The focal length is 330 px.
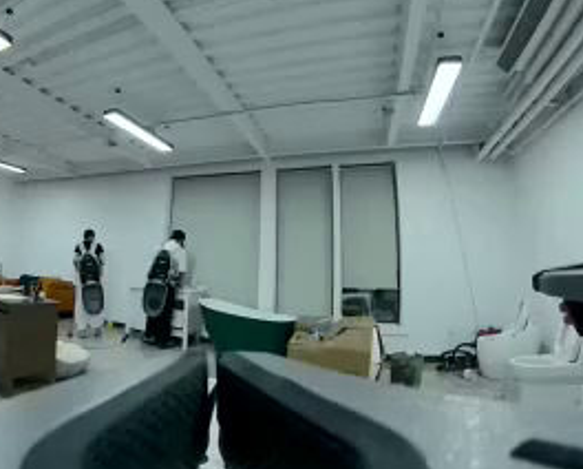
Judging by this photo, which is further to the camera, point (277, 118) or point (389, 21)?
point (277, 118)

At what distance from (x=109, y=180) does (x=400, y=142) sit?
193.47 inches

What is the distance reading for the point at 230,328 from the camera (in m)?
4.10

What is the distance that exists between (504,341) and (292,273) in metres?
2.77

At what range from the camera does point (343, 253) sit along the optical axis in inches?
186.34

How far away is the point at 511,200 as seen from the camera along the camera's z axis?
4345 mm

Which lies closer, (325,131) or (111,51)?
(111,51)

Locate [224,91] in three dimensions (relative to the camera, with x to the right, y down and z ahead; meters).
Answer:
(-0.645, -1.442, 3.106)

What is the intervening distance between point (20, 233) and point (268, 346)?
526.2cm

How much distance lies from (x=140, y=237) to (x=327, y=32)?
4.31 metres

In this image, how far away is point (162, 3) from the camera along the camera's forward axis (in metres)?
1.86

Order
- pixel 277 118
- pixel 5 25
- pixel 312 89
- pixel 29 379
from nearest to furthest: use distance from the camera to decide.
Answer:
pixel 5 25 → pixel 29 379 → pixel 312 89 → pixel 277 118

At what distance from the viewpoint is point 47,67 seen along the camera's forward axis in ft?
7.78

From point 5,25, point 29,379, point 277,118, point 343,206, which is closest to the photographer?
point 5,25

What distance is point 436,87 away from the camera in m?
2.68

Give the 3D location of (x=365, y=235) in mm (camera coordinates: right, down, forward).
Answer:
(1029, 22, 4708)

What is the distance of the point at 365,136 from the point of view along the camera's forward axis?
4520 mm

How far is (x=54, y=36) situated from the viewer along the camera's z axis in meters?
1.98

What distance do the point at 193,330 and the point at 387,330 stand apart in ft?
8.71

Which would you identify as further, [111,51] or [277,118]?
[277,118]

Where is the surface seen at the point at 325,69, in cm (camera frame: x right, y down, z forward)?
(37.2, -154.2, 295.9)

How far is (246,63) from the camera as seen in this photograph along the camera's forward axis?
2.77 metres

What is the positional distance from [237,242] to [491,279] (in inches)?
140.70
